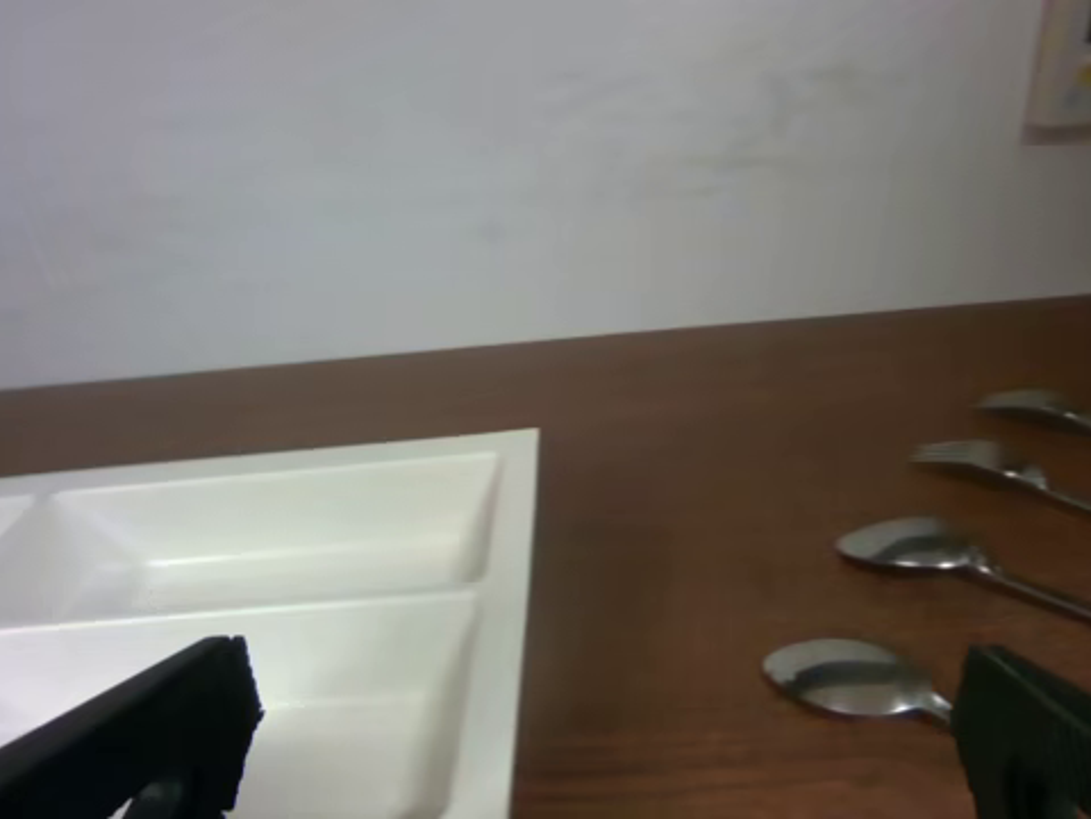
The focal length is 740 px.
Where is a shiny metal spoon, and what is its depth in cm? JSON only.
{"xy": [839, 674], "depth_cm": 29.8}
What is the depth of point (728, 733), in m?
0.283
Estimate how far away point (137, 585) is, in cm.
38.3
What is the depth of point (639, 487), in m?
0.429
